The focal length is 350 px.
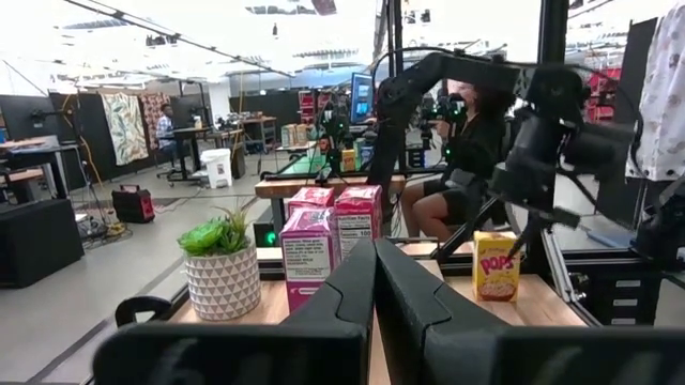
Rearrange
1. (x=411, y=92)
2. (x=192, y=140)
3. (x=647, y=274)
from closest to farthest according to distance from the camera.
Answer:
(x=411, y=92) → (x=647, y=274) → (x=192, y=140)

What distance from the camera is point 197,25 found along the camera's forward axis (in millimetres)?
5015

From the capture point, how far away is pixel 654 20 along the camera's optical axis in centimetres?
289.0

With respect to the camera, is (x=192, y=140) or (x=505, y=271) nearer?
(x=505, y=271)

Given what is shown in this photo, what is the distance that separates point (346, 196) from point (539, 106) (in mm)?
307

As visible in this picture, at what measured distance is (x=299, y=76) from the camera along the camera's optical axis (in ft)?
17.72

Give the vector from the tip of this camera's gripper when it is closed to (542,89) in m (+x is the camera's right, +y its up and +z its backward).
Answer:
(0.258, 0.163, -0.358)

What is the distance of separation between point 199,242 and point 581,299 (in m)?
0.79

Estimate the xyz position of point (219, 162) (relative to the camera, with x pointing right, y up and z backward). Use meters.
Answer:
(-1.975, 0.530, -5.494)

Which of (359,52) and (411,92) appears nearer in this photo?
(411,92)

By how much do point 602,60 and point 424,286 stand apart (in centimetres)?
537.9

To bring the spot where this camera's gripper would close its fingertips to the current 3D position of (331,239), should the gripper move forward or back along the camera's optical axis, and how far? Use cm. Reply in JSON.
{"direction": "forward", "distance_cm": 17.9}

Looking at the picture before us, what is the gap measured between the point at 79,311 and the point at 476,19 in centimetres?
524.7

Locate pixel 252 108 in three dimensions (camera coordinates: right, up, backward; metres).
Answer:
(-1.494, 1.405, -5.599)

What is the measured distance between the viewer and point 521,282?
2.290ft

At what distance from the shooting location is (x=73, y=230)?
10.631 feet

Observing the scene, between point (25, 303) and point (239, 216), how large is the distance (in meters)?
2.99

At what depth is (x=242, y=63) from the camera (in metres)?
5.30

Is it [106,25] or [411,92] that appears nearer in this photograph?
[411,92]

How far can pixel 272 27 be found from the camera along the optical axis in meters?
5.10

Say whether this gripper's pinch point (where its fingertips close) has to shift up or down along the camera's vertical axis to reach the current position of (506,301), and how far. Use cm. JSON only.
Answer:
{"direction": "down", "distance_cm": 17.6}

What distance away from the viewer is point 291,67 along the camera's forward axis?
5278 mm

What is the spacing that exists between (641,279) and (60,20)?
612.5 cm

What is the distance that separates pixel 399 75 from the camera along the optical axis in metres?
0.62

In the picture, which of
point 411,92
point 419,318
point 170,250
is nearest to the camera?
point 419,318

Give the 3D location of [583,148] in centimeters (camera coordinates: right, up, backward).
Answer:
(31.6, 6.3, -45.4)

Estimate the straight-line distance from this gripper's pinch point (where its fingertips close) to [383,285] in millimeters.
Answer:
24
